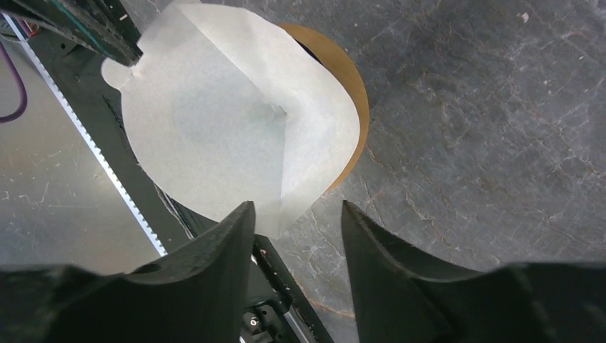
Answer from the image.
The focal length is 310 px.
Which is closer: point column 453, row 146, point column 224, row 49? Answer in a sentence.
Point column 224, row 49 is nearer the lens.
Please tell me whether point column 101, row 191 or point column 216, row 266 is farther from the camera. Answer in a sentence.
Point column 101, row 191 lies farther out.
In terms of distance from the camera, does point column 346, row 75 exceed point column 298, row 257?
no
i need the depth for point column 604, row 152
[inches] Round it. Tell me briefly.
Depth: 12 inches.
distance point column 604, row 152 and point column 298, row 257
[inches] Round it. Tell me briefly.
Roughly 13 inches in a straight line.
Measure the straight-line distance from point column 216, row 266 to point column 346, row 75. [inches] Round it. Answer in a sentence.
That's roughly 6 inches.
